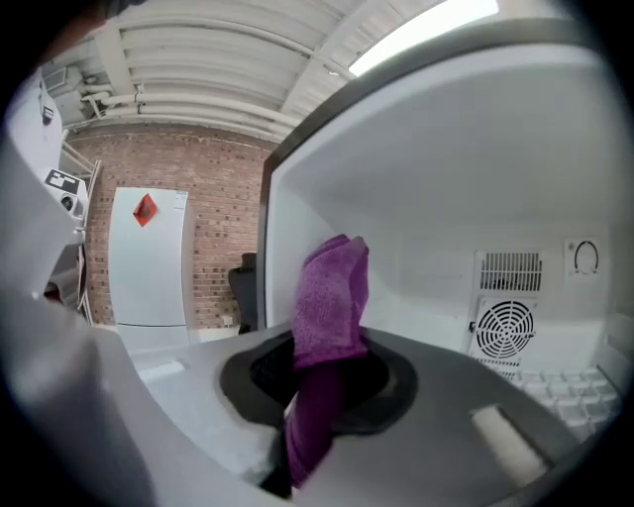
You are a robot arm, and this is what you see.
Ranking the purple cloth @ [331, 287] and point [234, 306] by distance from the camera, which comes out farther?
Point [234, 306].
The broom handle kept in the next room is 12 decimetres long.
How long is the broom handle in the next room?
12 decimetres
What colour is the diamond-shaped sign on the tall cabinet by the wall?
The diamond-shaped sign is orange-red.
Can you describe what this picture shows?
A wrist or gripper camera view shows a purple cloth held in a dark gripper beside an open white compartment with vents, with a brick wall and a tall pale cabinet in the background.
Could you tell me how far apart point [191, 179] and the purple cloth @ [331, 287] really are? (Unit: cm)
Approx. 167.7 centimetres.
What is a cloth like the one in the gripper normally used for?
It is normally used for wiping or drying things.
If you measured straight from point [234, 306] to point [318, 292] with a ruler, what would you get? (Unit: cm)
Approx. 157.4 centimetres.
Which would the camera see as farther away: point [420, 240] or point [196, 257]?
Point [196, 257].
